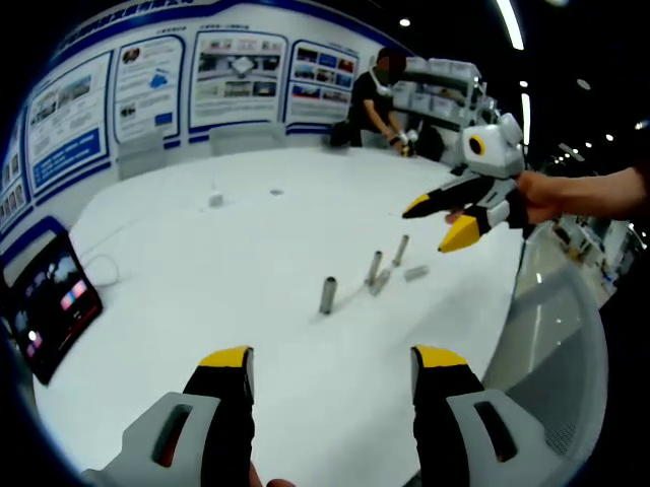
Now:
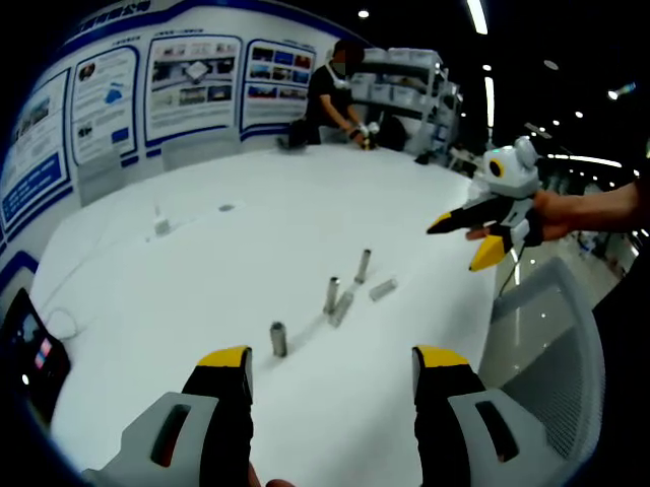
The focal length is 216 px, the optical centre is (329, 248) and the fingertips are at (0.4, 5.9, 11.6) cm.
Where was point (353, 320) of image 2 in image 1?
[390, 293]
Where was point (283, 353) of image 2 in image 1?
[328, 311]
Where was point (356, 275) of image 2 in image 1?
[394, 258]
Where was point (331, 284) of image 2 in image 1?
[375, 257]
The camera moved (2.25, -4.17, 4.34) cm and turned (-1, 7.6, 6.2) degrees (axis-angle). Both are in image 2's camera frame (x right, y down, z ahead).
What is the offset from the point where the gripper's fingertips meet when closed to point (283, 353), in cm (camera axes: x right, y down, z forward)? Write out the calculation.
In image 1: (328, 311)
Lens distortion: too large to triangulate
Depth ≈ 21.5 cm
Right of the camera ≈ -5.0 cm
Down from the camera ≈ 11.6 cm
Offset = (right, down, depth) - fingertips = (-5.0, 11.6, 21.5) - (0.4, 5.9, 11.6) = (-5.4, 5.7, 9.9) cm
Is that point where the fingertips would close? no
